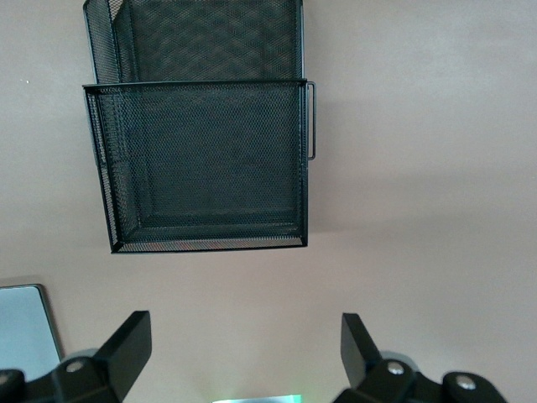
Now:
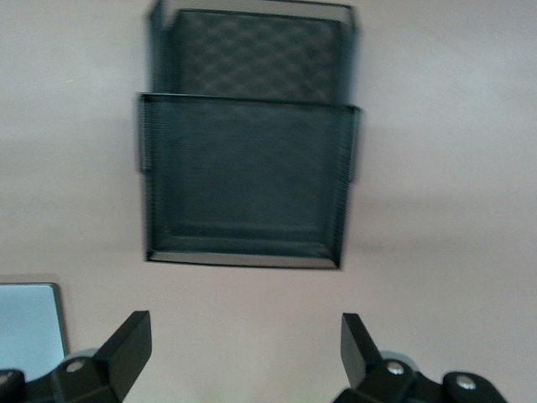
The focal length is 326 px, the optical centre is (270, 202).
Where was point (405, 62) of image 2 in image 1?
[363, 31]
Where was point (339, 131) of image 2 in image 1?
[294, 107]
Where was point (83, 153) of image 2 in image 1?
[50, 153]
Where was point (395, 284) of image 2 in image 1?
[375, 258]
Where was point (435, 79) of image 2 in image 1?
[396, 45]
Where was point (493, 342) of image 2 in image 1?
[480, 308]
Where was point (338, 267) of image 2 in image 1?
[306, 244]
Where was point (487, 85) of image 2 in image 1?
[451, 47]
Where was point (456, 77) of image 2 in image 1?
[417, 42]
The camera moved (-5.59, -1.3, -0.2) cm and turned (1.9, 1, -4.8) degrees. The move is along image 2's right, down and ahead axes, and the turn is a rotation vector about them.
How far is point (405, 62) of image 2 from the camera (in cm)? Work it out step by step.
In image 1: (363, 31)
Lens distortion: small
With the camera's turn undone = (363, 31) rotated by (-1.9, -1, 4.8) degrees = (369, 53)
Parallax in x = 369 - 405 = -36 px
Pixels from centre = 369 - 270 = 99 px
Depth = (focal length * move right - pixels from centre * move ahead) / parallax = (326 * (-5.59) - 99 * (-0.2)) / (-36) = (-1822.34 - (-19.8)) / (-36) = -1802.54 / (-36) = 50.1 cm
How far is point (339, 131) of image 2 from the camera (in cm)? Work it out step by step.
In image 1: (294, 107)
Lens distortion: small
With the camera's turn undone = (294, 107) rotated by (-1.9, -1, 4.8) degrees = (295, 121)
Parallax in x = 295 - 339 = -44 px
Pixels from centre = 295 - 270 = 25 px
Depth = (focal length * move right - pixels from centre * move ahead) / parallax = (326 * (-5.59) - 25 * (-0.2)) / (-44) = (-1822.34 - (-5)) / (-44) = -1817.34 / (-44) = 41.3 cm
